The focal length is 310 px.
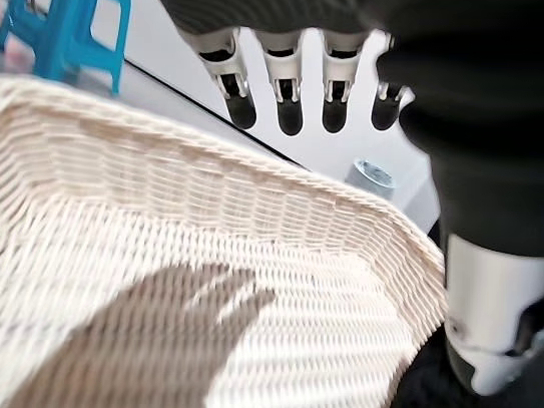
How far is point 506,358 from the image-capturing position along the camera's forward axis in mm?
75

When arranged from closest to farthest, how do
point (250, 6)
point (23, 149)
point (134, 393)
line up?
1. point (250, 6)
2. point (134, 393)
3. point (23, 149)

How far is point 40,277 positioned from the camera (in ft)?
0.545

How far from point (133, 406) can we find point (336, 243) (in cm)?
22.5

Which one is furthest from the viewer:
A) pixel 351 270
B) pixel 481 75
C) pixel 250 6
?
pixel 351 270

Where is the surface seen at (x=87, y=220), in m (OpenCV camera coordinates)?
(-0.117, 0.011, 0.211)

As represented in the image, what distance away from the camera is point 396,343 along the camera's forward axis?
25.2 centimetres

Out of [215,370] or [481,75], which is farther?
[215,370]

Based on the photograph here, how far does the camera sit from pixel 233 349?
176 millimetres

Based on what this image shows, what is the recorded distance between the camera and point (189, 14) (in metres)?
0.078

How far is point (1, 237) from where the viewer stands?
0.566 ft

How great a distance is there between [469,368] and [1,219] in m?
0.222

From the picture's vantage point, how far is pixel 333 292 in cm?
26.8

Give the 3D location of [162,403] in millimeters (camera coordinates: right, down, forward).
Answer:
(-47, 87, 139)

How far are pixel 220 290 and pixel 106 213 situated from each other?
0.095 meters

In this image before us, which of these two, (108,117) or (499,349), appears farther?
(108,117)

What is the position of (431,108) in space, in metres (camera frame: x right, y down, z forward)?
(0.030, -0.018, 0.057)

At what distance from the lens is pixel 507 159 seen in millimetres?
50

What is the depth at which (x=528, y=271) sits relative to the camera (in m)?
0.060

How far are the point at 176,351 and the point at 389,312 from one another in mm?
197

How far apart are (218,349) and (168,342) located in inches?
1.05

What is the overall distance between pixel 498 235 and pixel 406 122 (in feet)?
0.095

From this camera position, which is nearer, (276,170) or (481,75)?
(481,75)
